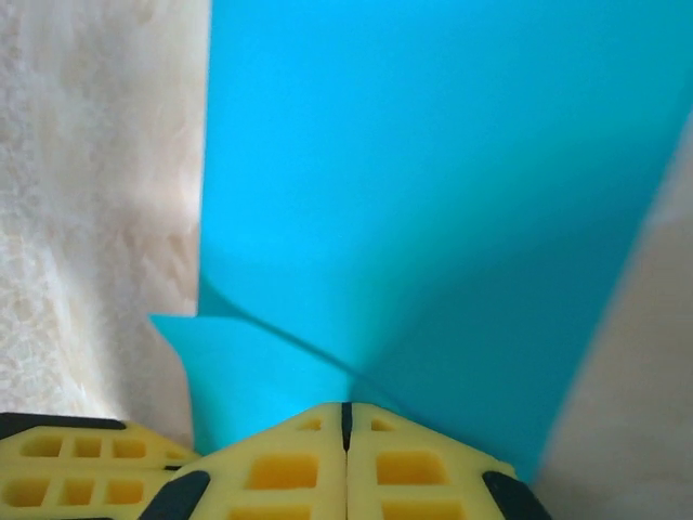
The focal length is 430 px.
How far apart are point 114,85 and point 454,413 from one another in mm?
152

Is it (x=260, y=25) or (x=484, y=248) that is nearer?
(x=484, y=248)

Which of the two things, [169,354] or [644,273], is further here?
[169,354]

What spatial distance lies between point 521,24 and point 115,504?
15.1 centimetres

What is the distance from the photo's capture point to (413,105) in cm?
7.4

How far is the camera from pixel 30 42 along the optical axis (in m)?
0.20

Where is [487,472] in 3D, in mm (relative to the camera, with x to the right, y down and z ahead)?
(21, 31, 63)

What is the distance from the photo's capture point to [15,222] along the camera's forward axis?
0.27 metres

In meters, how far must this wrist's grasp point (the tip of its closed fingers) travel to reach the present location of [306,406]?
0.02

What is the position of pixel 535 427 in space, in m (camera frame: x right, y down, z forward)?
(0.031, 0.027, 0.069)

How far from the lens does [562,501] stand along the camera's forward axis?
6.8 cm

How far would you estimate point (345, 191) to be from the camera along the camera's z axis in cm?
8.7

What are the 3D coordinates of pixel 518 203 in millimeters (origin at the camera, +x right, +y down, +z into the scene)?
(26, -9, 65)

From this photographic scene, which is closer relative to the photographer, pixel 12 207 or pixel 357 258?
pixel 357 258

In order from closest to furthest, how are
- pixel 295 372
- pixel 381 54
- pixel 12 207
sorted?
pixel 381 54 → pixel 295 372 → pixel 12 207

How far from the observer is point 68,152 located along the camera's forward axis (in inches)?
7.33

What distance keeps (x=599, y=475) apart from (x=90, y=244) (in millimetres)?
199

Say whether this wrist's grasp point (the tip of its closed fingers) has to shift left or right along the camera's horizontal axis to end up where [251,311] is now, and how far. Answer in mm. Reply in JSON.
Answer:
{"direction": "left", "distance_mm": 26}

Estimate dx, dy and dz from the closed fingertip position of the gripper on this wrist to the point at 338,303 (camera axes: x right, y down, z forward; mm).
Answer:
(-2, -27, 1)

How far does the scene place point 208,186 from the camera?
4.70 inches

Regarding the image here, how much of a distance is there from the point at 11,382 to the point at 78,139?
0.974ft

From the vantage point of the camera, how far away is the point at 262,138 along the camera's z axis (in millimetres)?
101

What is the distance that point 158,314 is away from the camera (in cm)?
15.3

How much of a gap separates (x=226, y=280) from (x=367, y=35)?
0.241 ft

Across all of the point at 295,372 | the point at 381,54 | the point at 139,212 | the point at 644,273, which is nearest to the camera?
the point at 644,273

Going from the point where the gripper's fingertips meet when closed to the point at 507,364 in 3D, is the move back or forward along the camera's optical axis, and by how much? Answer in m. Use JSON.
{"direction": "back", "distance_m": 0.023}
